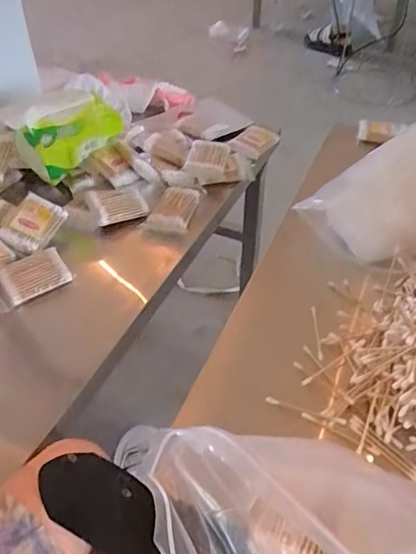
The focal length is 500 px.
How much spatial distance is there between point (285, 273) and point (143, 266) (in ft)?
0.666

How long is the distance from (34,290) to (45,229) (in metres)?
0.095

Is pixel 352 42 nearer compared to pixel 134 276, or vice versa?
pixel 134 276

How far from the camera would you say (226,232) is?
1067 millimetres

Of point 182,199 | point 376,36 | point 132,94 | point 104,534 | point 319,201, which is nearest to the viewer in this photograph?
point 104,534

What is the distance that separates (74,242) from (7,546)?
1.328 feet

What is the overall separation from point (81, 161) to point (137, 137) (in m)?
0.121

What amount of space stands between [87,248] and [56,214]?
0.060m

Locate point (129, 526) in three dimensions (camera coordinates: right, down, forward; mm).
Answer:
(-59, 186, 374)

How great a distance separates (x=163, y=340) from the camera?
3.821ft

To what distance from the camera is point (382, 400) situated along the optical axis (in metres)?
0.444

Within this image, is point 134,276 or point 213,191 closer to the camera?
point 134,276

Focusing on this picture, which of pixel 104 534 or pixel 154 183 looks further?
pixel 154 183

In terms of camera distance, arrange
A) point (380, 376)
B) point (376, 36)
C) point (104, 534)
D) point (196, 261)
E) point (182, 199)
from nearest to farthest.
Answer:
1. point (104, 534)
2. point (380, 376)
3. point (182, 199)
4. point (196, 261)
5. point (376, 36)

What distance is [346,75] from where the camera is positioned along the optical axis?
240.6 centimetres

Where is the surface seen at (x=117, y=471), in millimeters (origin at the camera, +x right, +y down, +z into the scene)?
(-73, 156, 402)

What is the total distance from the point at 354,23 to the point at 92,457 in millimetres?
2319

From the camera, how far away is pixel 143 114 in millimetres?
943

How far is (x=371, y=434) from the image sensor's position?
0.439m

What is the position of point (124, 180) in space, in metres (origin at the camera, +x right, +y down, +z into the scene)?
(-0.119, -0.137, 0.706)

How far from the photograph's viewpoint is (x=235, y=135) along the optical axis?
847mm

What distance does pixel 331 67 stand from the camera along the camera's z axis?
2450mm

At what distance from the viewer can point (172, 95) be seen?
93.9cm
